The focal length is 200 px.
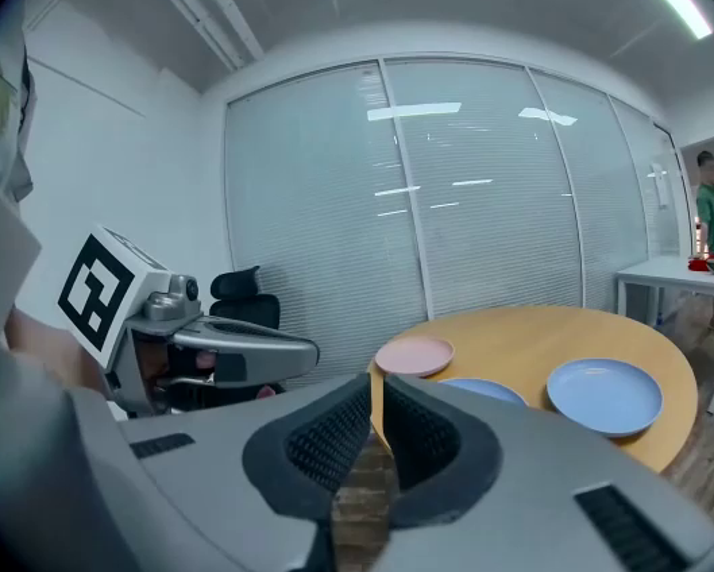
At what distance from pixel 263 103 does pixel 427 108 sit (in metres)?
1.11

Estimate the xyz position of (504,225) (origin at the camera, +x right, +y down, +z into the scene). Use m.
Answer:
(0.857, -0.343, 0.987)

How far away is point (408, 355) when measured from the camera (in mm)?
690

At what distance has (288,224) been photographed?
1.13 metres

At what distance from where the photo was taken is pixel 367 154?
102.7cm

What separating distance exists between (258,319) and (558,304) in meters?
1.82

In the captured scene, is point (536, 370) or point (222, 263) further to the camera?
point (222, 263)

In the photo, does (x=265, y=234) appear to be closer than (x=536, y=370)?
No

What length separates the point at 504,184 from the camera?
95.3cm

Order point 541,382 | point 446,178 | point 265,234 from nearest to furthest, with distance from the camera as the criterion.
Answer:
point 541,382 → point 446,178 → point 265,234

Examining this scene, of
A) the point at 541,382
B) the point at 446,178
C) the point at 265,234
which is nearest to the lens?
the point at 541,382

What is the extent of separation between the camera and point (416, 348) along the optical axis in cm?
72.3

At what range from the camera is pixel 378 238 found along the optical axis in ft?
3.55

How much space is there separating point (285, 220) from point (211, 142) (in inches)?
35.36

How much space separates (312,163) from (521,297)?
150.0cm

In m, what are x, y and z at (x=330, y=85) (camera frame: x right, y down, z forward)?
(-0.206, -1.307, 0.991)

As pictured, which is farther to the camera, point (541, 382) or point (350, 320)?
point (350, 320)

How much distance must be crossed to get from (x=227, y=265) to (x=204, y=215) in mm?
398

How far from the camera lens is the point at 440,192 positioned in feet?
3.31

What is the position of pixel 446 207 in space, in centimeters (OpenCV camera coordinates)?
(49.1, -43.6, 101.6)

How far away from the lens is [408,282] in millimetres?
1093

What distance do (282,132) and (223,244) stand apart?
31.61 inches

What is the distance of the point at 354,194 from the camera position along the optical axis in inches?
41.97
